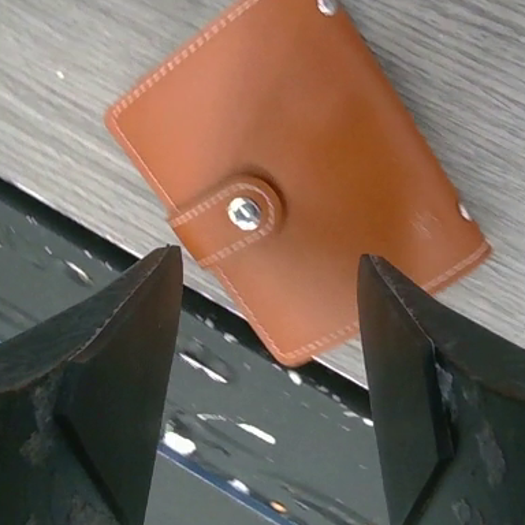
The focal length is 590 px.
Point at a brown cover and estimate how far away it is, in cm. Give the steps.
Location: (265, 120)
Edges: (183, 243), (401, 104)
Size in pixels = √((401 − 183)² + (243 − 104)²) = 259 px
Real size ≈ 8.0 cm
Depth = focal length × real size ÷ size in pixels = 590 × 8.0 ÷ 259 = 18.2 cm
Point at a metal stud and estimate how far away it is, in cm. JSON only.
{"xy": [241, 207], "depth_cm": 18.2}
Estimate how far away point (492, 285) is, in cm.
19.0
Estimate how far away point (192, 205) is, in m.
0.187
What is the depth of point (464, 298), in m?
0.194
